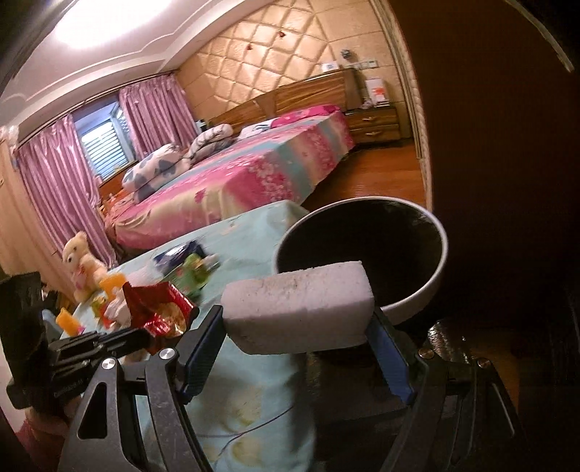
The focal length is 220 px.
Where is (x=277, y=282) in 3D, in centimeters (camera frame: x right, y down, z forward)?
(-0.9, 1.5, 11.2)

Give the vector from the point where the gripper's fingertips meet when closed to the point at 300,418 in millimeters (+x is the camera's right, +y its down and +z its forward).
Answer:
(3, 97, 14)

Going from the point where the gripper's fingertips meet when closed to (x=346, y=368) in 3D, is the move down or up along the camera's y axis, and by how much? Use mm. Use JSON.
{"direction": "down", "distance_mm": 73}

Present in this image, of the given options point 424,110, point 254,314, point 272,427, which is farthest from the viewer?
point 424,110

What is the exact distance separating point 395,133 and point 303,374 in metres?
2.114

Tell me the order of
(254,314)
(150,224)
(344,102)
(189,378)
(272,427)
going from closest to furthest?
(189,378), (254,314), (272,427), (150,224), (344,102)

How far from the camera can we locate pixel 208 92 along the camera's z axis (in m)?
2.284

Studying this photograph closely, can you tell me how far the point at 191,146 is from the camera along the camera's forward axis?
1806mm

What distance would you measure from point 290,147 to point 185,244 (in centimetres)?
90.1

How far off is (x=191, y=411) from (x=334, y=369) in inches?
5.71

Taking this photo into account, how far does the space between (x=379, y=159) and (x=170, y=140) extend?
2500 mm

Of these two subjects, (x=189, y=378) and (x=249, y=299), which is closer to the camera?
(x=189, y=378)

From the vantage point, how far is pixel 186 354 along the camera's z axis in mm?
71

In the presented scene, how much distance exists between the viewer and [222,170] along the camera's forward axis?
86.3 centimetres

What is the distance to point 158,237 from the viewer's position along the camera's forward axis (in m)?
1.020

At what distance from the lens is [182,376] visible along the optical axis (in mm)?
63

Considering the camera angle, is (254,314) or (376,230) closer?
(254,314)

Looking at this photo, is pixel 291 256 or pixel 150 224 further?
pixel 150 224

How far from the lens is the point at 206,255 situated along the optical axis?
0.371 meters

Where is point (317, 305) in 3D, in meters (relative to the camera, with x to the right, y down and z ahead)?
(0.010, 0.024, 0.099)

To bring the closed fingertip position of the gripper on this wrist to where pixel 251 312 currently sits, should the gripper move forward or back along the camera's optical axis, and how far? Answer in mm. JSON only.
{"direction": "back", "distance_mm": 28}

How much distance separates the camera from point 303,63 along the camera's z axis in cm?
172.6

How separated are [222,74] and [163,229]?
7.830 feet

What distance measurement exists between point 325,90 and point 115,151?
9.463 ft

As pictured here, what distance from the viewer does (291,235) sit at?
0.881 ft

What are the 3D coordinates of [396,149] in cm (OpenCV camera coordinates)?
(87.3, -87.6, 164.8)

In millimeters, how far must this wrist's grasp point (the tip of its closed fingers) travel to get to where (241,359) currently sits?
106
